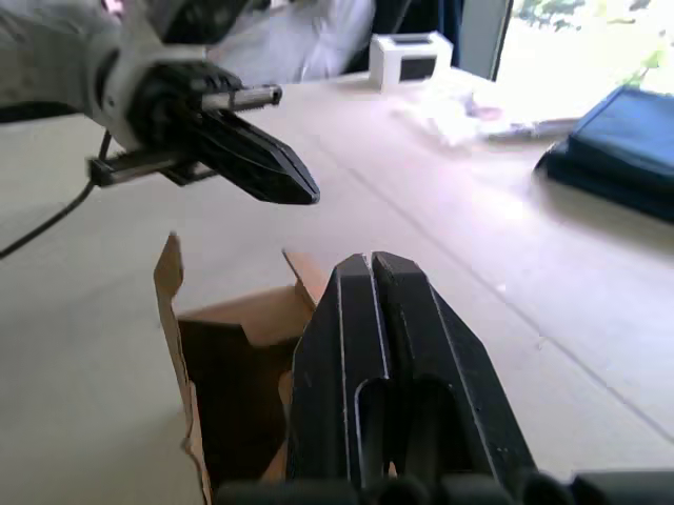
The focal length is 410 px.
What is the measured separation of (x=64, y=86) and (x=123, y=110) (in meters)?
0.05

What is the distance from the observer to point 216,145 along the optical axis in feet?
0.66

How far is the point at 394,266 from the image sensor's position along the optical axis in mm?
82

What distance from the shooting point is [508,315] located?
285 millimetres

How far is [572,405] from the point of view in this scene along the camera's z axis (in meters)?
0.23

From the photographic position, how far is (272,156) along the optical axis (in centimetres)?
19.7

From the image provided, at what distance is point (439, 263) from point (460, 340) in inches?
10.53

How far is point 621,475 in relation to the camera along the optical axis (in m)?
0.05

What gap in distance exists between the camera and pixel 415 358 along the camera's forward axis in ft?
0.20

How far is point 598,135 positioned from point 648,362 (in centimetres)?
24.5

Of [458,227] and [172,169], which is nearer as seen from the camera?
[172,169]

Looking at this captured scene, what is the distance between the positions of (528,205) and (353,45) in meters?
0.66

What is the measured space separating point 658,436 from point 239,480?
22.2cm

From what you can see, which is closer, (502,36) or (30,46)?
(30,46)

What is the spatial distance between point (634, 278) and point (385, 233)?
195mm

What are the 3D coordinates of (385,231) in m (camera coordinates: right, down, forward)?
(0.041, -0.018, 0.357)

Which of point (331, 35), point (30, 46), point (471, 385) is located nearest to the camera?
point (471, 385)

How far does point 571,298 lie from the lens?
0.971ft

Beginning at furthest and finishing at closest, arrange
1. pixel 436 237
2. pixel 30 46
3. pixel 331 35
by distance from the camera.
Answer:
pixel 331 35 > pixel 436 237 > pixel 30 46

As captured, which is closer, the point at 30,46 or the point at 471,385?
the point at 471,385

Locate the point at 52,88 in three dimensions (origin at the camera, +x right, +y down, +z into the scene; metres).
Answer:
(-0.163, -0.094, 0.229)

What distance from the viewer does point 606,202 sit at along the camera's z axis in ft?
1.29

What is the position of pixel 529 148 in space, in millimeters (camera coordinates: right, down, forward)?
(224, -123, 479)
